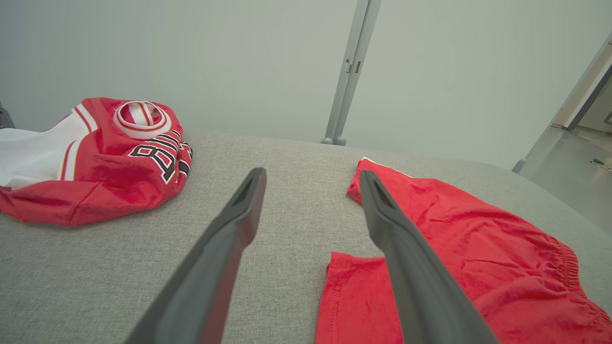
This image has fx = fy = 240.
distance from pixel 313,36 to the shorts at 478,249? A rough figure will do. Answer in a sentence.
Measured point to point, pixel 313,36 and the shorts at 478,249 are 60 cm apart.
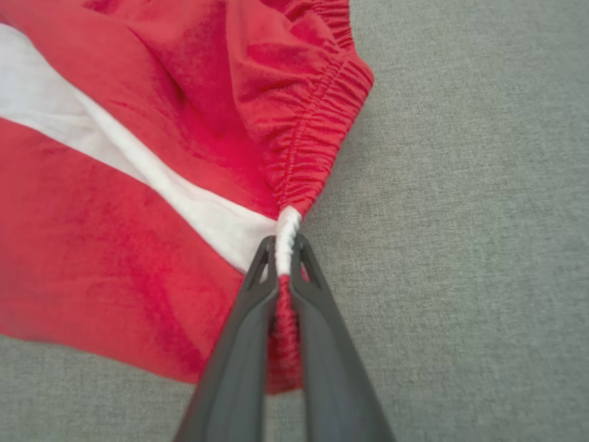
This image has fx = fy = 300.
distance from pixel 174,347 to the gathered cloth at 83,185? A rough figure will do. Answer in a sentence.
Measured point to point, pixel 174,347 and the gathered cloth at 83,185 are 9 cm apart.
